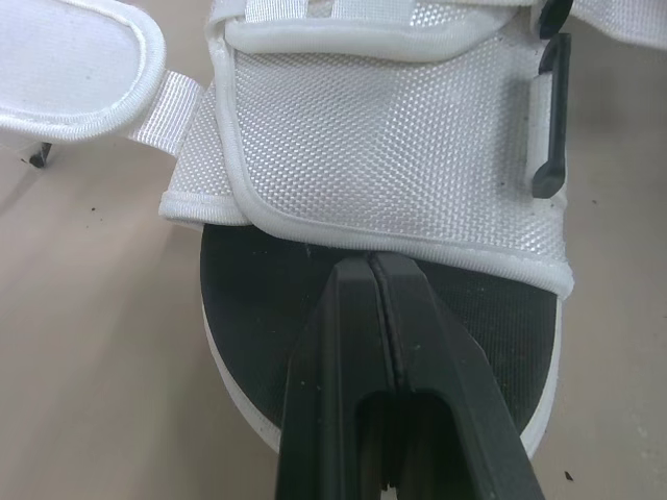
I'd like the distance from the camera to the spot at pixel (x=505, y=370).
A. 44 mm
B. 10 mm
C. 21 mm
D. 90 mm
D. 90 mm

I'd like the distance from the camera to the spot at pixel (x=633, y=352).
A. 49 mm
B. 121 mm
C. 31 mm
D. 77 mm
B. 121 mm

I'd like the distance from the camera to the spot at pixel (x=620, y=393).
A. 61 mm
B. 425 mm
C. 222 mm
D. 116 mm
D. 116 mm

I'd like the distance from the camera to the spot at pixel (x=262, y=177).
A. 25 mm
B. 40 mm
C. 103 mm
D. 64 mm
C. 103 mm

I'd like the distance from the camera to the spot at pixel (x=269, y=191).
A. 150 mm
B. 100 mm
B. 100 mm

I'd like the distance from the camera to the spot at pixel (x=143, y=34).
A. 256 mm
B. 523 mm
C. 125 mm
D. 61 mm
C. 125 mm

